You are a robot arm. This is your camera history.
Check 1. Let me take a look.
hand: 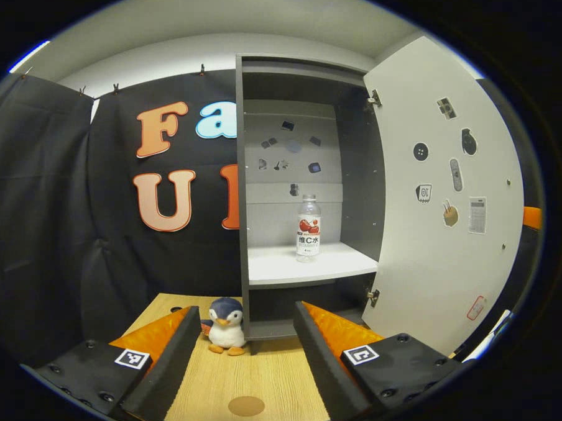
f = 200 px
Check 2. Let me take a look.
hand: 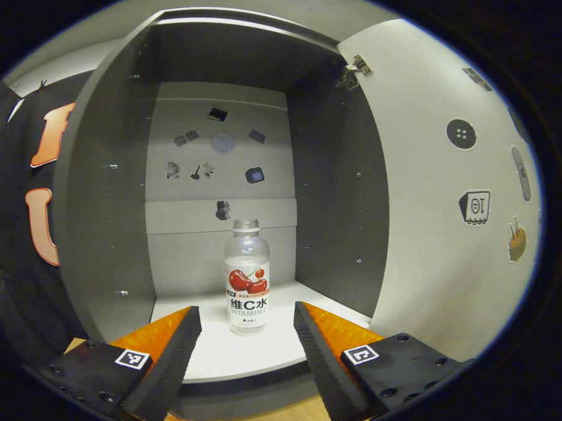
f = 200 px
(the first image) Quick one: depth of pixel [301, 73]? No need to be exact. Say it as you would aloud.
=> Forty centimetres
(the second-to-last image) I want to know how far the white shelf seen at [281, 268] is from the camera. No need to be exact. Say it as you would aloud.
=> Forty-eight centimetres
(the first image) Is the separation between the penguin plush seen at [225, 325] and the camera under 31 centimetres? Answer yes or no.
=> No
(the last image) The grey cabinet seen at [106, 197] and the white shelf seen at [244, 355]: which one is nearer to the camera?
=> The grey cabinet
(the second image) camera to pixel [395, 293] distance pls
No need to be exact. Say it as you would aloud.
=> Twenty-three centimetres
